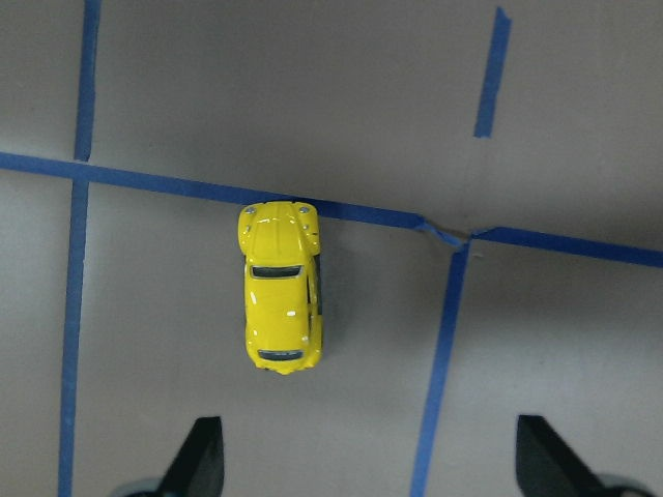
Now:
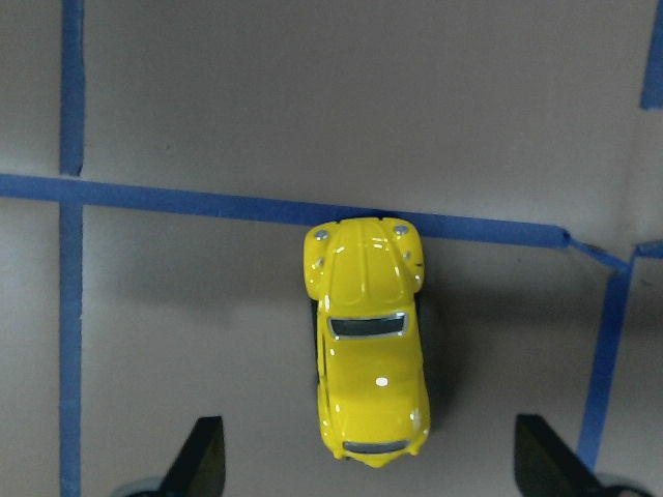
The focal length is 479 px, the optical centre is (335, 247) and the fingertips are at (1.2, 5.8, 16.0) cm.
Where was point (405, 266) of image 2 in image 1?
[304, 234]
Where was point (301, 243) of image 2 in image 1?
[238, 216]
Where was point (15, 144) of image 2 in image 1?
[42, 136]
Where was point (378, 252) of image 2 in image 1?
[287, 223]
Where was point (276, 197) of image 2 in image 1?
[224, 183]
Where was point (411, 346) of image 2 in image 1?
[304, 286]
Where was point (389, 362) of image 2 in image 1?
[288, 295]
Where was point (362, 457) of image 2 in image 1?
[272, 364]
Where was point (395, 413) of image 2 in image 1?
[294, 333]
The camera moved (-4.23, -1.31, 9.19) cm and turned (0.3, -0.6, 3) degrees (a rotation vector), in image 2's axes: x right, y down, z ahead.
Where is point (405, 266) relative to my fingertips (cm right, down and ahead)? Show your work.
Match in image 1: (304, 234)
Lens distortion: small
Without the rotation = (304, 234) rotated by (-0.3, 0.6, -3) degrees = (308, 238)
Shift in x = 308 - 405 = -97 px
Pixels from centre = 308 - 335 = -27 px
Depth = (focal length * move right - pixels from centre * move ahead) / shift = (479 * (-4.23) - (-27) * 9.19) / (-97) = (-2026.17 - (-248.13)) / (-97) = -1778.04 / (-97) = 18.3 cm
Right of the camera = (x - centre x) * depth / focal length = (405 - 335) * 18.3 / 479 = 2.7 cm
Down from the camera = (y - centre y) * depth / focal length = (266 - 247) * 18.3 / 479 = 0.7 cm
Offset = (right, down, depth) - fingertips = (2.7, 0.7, 18.3) - (1.2, 5.8, 16.0) = (1.5, -5.1, 2.3) cm
If I closed now, would that point be between the fingertips? no
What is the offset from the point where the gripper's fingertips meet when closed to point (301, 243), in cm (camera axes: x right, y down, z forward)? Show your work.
Match in image 1: (238, 216)
Lens distortion: small
Without the rotation = (238, 216) rotated by (-0.3, 0.6, -3) degrees = (242, 224)
Shift in x = 242 - 301 = -59 px
Pixels from centre = 242 - 335 = -93 px
Depth = (focal length * move right - pixels from centre * move ahead) / shift = (479 * (-4.23) - (-93) * 9.19) / (-59) = (-2026.17 - (-854.67)) / (-59) = -1171.5 / (-59) = 19.9 cm
Right of the camera = (x - centre x) * depth / focal length = (301 - 335) * 19.9 / 479 = -1.4 cm
Down from the camera = (y - centre y) * depth / focal length = (243 - 247) * 19.9 / 479 = -0.2 cm
Offset = (right, down, depth) - fingertips = (-1.4, -0.2, 19.9) - (1.2, 5.8, 16.0) = (-2.6, -6.0, 3.9) cm
If I closed now, would that point be between the fingertips? no
